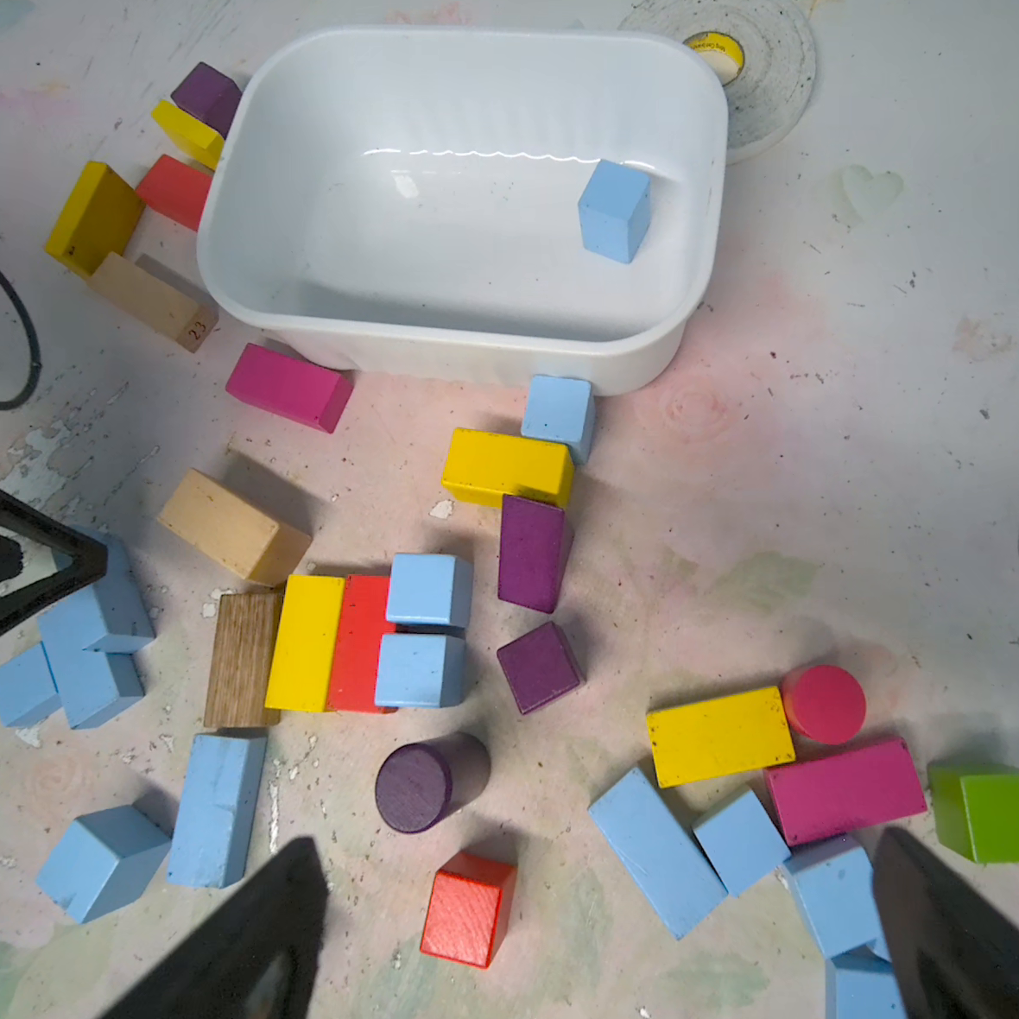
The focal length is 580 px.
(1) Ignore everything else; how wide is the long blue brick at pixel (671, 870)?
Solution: about 2.9 cm
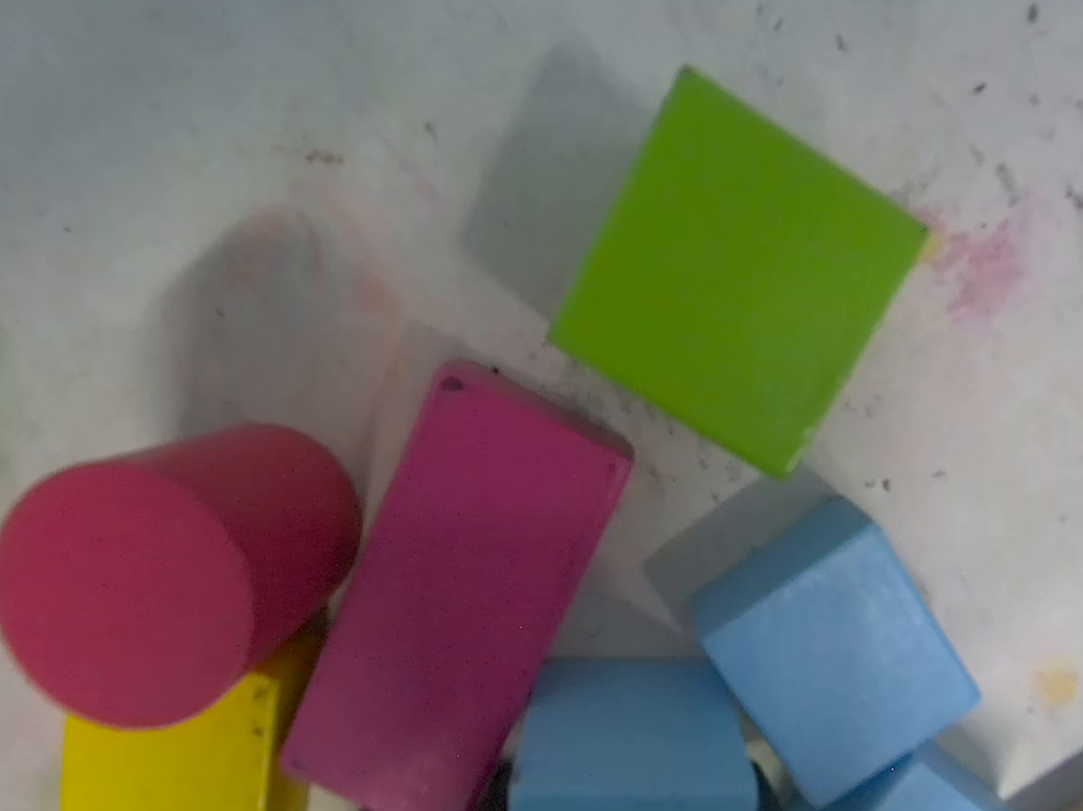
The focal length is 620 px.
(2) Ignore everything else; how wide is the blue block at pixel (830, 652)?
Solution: about 2.8 cm
